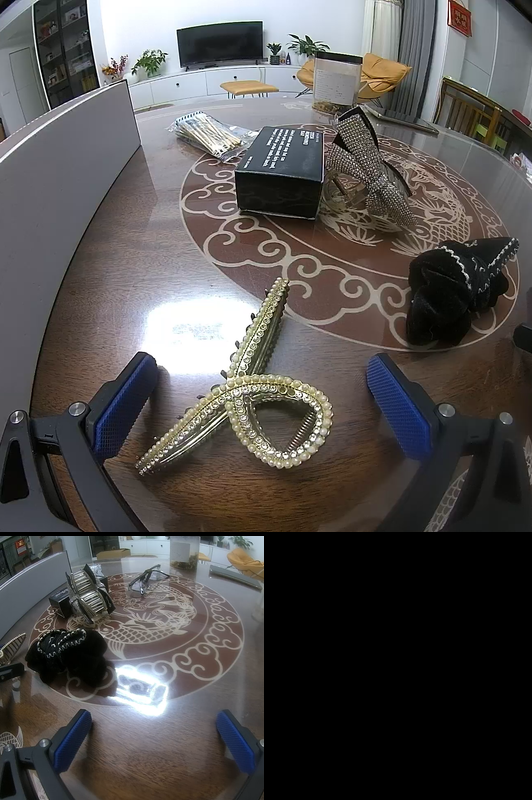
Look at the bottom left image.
Operator: Distance of the spot at pixel (154, 673) relative to the black bow clip located at (66, 654)? No need to be exact.
Robot: 9cm
Operator: Distance of the black bow clip located at (66, 654) from the lens? No need to be exact.
Robot: 13cm
Operator: Using depth, how far is the spot at pixel (242, 653) from the spot at pixel (178, 566)? No need to be exact.
Robot: 36cm
Operator: Please identify which of the spot at pixel (242, 653) and the spot at pixel (178, 566) is nearest the camera.
Robot: the spot at pixel (242, 653)
Operator: I'd like to know which is nearer the camera: the spot at pixel (81, 576) or the spot at pixel (154, 673).
Robot: the spot at pixel (154, 673)
Operator: How far does the camera sit from the spot at pixel (153, 646)? No need to be exact.
Robot: 17cm
Operator: which one is more distant the spot at pixel (200, 583) or the spot at pixel (51, 642)
Robot: the spot at pixel (200, 583)
